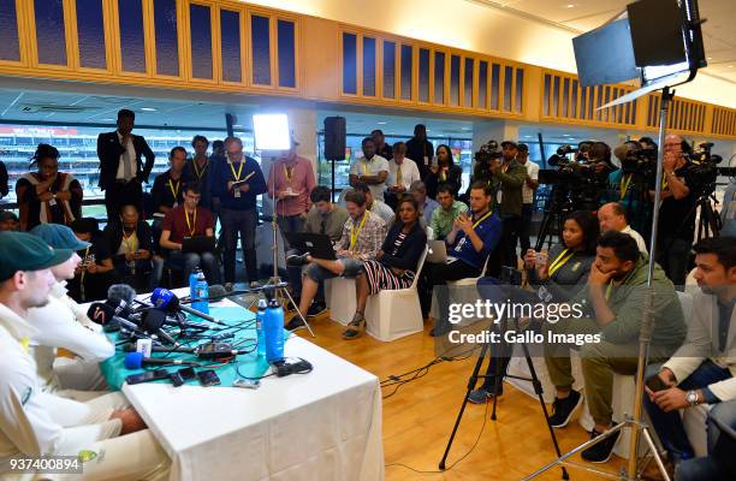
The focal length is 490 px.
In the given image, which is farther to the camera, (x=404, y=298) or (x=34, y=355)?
(x=404, y=298)

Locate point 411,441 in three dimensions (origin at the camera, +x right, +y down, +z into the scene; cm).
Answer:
(21, 98, 236)

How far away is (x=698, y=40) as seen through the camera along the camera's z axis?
1581mm

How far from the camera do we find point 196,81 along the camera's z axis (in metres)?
4.18

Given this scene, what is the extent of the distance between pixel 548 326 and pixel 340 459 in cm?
152

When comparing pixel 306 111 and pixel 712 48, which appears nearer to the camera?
pixel 306 111

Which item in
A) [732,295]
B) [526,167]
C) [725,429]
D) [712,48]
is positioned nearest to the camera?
[725,429]

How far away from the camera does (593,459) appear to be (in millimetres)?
2201

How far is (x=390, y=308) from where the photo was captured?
12.2 feet

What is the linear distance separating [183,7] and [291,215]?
2.01 metres

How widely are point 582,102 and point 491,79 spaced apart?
7.20 feet

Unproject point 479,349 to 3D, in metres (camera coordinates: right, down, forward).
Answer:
(0.80, 0.78, 3.48)

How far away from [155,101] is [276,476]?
13.8ft

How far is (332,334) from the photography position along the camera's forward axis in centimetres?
385

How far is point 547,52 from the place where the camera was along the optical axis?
7.57 m

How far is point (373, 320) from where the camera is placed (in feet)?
12.6

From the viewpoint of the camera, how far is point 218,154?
15.6 feet

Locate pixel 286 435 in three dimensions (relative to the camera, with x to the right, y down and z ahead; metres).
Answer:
(-0.25, 0.60, 1.49)

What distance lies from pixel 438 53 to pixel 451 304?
3.30 meters

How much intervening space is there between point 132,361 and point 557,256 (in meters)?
2.32

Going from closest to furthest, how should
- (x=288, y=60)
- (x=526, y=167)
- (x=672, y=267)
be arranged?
(x=672, y=267)
(x=288, y=60)
(x=526, y=167)

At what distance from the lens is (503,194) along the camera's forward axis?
5246 millimetres

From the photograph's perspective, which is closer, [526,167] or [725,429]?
[725,429]
